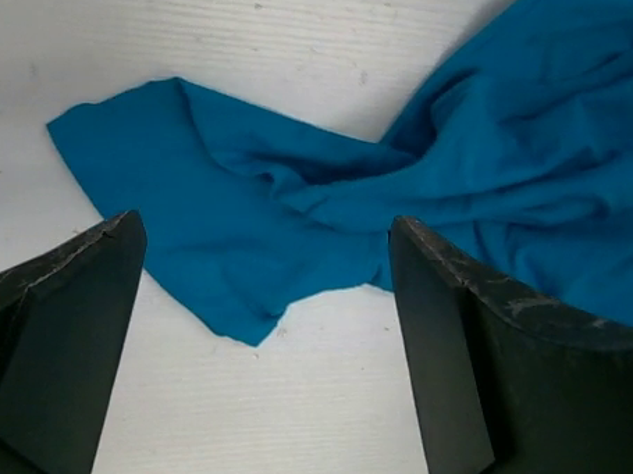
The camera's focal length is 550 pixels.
Operator check: the cloth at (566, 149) left or right of TCP?
=> right
Suppose you drive the end effector forward by 20 centimeters. Would you still come up short of the cloth? Answer yes or no.
=> no
